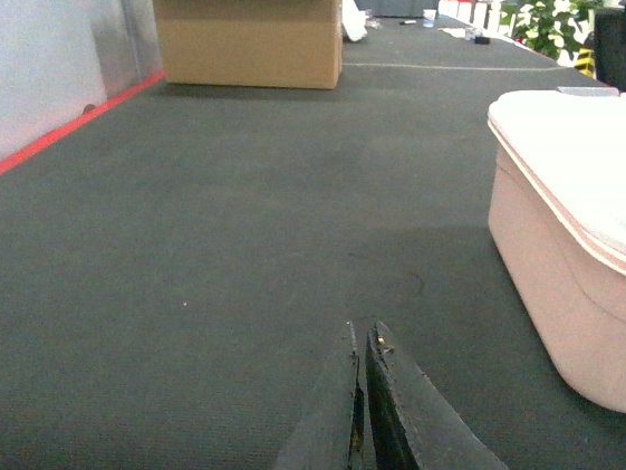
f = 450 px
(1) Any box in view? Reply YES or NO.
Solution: YES
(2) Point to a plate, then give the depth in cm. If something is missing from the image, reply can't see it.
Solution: can't see it
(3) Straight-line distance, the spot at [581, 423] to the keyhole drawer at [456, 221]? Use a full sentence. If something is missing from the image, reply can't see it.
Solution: can't see it
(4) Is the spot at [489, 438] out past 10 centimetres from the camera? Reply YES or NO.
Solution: YES
